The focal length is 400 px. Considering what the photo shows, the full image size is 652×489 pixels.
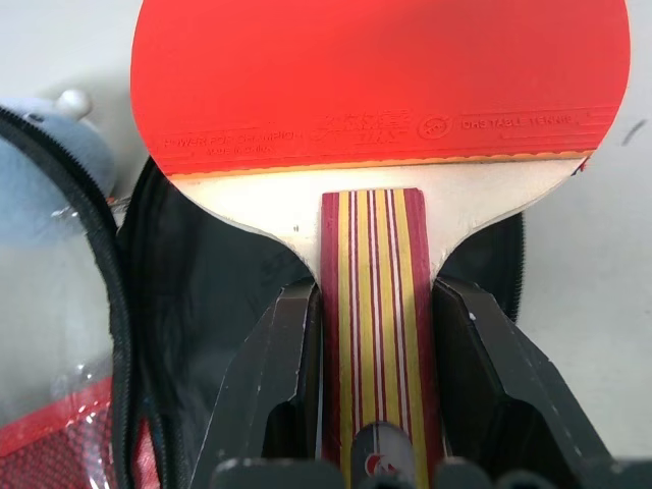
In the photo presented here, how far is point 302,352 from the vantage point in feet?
0.218

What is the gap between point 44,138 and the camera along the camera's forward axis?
17.3 cm

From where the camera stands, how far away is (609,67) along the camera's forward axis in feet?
0.323

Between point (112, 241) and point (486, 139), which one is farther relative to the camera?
point (112, 241)

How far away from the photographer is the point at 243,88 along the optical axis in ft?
0.349

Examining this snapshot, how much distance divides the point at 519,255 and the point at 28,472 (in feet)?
0.863

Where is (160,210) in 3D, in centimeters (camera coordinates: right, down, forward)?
(-8.0, -1.5, 19.5)

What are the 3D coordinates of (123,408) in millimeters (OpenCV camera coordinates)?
(-92, 77, 182)

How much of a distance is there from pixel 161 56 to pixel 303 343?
8.9 cm

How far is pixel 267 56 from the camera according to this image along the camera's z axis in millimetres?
105

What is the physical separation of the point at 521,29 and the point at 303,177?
0.216ft

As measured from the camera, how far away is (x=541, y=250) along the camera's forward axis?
16.6 centimetres

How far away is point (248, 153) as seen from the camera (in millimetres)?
106

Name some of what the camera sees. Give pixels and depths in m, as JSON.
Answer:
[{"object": "table tennis paddle", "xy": [380, 80], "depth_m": 0.103}]

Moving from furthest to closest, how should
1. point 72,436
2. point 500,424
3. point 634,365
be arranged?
point 72,436 > point 634,365 > point 500,424

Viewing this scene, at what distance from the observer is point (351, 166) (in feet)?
0.339

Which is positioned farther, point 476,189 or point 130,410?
point 130,410

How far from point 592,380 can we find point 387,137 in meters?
0.130
